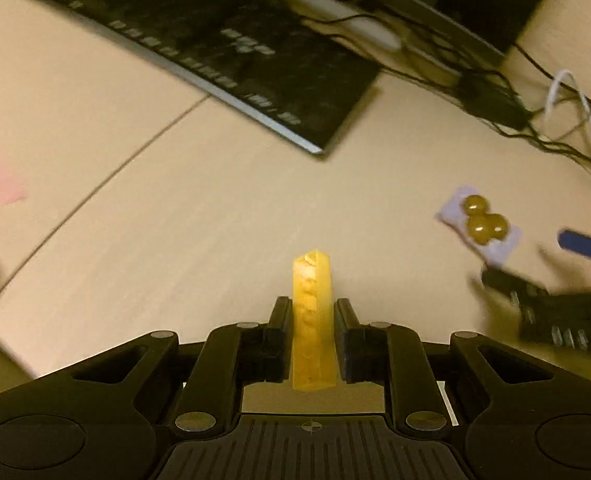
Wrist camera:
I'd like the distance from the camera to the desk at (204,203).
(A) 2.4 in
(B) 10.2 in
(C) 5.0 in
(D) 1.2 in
B
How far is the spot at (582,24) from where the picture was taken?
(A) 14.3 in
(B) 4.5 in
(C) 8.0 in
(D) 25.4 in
A
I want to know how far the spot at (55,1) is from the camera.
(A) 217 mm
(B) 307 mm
B
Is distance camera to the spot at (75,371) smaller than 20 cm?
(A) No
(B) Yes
B
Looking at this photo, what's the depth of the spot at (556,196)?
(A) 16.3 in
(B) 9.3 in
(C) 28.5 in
A
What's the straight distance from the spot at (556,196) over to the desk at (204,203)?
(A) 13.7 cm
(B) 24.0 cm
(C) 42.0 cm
C
